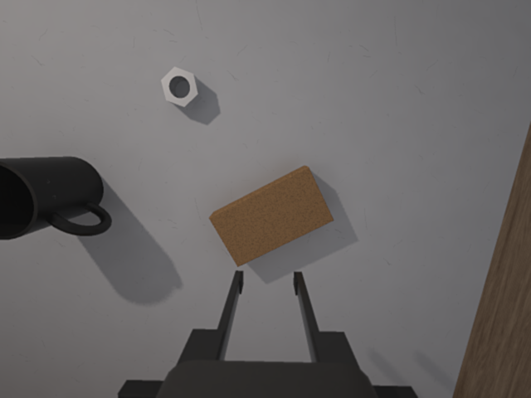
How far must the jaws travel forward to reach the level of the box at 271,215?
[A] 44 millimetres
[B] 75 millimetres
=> [B]
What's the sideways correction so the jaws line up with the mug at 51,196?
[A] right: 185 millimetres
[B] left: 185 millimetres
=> [B]
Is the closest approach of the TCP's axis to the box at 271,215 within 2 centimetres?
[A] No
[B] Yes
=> [A]
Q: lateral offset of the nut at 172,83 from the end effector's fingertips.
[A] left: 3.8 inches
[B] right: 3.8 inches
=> [A]
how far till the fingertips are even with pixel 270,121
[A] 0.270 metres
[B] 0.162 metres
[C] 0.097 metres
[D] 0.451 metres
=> [C]
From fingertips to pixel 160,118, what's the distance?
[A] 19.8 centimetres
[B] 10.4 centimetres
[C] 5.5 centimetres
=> [A]
